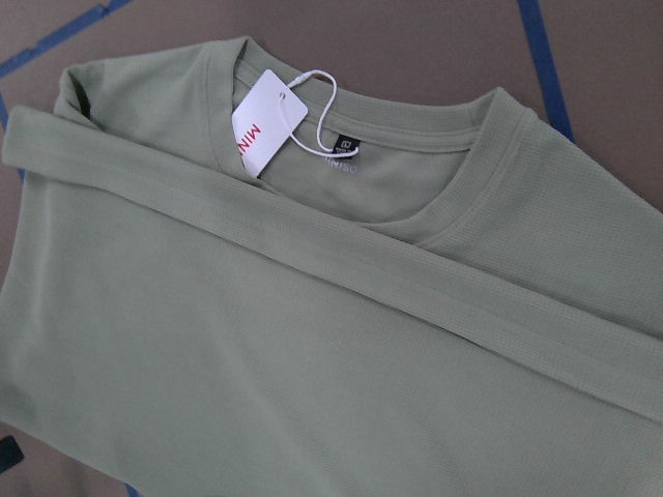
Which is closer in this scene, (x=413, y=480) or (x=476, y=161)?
(x=476, y=161)

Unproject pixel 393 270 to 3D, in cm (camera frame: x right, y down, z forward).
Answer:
(3.9, 1.5, 30.6)

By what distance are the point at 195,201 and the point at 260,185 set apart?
5.1 cm

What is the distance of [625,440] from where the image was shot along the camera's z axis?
0.907ft

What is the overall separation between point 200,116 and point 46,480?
1.190ft

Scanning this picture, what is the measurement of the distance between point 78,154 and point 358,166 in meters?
0.219

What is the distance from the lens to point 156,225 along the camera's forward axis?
13.88 inches

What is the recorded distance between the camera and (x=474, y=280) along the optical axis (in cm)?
29.1

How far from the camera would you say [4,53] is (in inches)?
14.66

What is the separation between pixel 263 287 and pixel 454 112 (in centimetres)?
16.9

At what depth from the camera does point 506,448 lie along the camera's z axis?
302mm

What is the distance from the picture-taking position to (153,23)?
329 mm

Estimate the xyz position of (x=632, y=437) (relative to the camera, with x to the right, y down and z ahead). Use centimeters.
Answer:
(17.2, 11.0, 27.4)

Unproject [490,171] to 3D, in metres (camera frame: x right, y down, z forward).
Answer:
(0.092, -0.044, 0.281)

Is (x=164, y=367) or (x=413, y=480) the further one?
(x=164, y=367)

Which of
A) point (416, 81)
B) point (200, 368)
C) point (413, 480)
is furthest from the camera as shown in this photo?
point (200, 368)

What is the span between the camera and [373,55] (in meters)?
0.291

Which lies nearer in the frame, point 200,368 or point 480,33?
point 480,33

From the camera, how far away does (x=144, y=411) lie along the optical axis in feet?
1.259

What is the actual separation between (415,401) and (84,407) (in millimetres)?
280

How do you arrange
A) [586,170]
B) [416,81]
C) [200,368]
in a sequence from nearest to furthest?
[586,170] → [416,81] → [200,368]

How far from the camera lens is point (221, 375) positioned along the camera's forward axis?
13.96 inches

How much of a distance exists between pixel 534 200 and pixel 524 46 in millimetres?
86
